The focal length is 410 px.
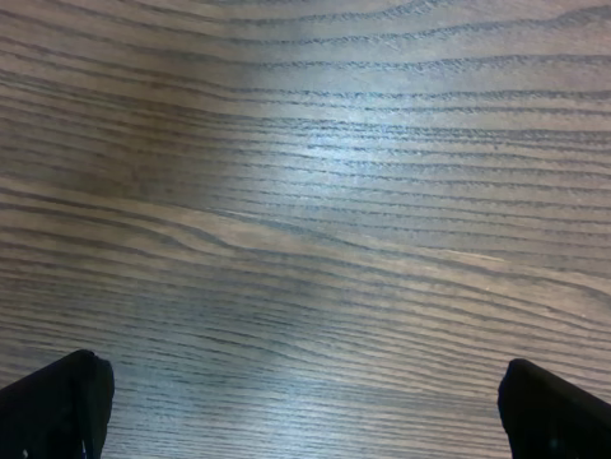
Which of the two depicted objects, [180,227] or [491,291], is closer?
[180,227]

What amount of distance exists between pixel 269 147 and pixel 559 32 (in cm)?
13.7

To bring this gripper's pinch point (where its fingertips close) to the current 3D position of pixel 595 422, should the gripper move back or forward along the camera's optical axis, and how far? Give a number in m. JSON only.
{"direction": "back", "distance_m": 0.029}

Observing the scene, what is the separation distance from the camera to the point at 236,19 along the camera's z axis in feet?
0.534

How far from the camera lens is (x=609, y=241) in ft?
0.668

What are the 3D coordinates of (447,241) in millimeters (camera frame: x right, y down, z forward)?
(66, 6, 192)

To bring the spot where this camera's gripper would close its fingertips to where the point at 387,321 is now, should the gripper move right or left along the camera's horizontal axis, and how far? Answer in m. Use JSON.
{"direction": "right", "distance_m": 0.041}

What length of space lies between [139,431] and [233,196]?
0.389 ft

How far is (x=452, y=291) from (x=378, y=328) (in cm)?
4.0

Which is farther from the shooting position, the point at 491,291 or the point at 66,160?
the point at 491,291

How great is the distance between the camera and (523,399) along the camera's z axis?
87 mm

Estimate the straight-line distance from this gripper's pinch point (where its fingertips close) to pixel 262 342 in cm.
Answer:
9.8

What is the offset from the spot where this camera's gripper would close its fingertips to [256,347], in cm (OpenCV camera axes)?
(-2.1, 2.0, 9.5)

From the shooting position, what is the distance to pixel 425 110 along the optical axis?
0.179 meters

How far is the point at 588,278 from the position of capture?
20.6 centimetres

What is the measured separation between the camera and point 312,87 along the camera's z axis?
0.562ft

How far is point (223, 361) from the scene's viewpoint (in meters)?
0.189

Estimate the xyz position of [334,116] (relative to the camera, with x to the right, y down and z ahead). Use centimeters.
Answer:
(1.2, -4.8, 17.5)

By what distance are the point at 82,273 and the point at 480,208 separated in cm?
17.9

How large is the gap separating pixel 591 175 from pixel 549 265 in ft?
0.154

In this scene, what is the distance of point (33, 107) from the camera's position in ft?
0.523

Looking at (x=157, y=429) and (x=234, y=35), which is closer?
(x=234, y=35)

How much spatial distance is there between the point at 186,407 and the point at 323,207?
113 millimetres

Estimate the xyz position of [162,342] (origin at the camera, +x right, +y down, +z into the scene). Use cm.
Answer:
(-6.4, 5.0, 18.4)

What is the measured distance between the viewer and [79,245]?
171 millimetres
